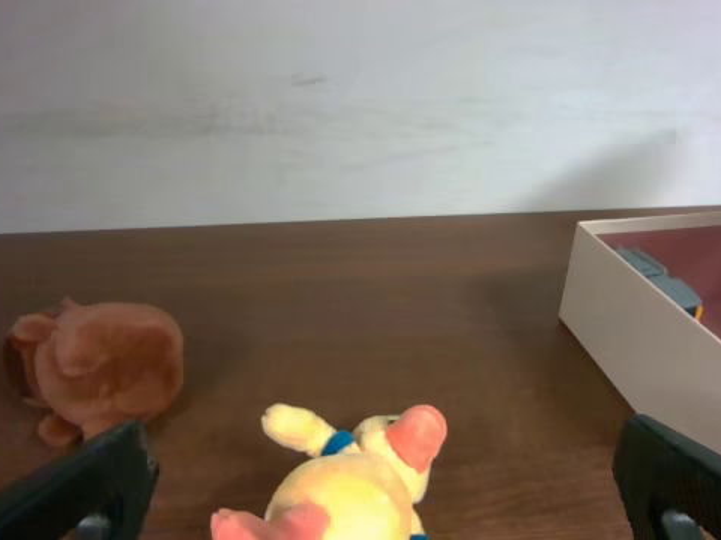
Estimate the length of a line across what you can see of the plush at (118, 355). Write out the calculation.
Physical size ≈ 11.4 cm
Endpoints: (17, 387), (181, 336)
Size in the image = sqrt((181 - 17)^2 + (387 - 336)^2) = 172 px
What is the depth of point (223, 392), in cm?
34.8
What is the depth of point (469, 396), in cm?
34.6
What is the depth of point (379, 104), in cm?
54.4
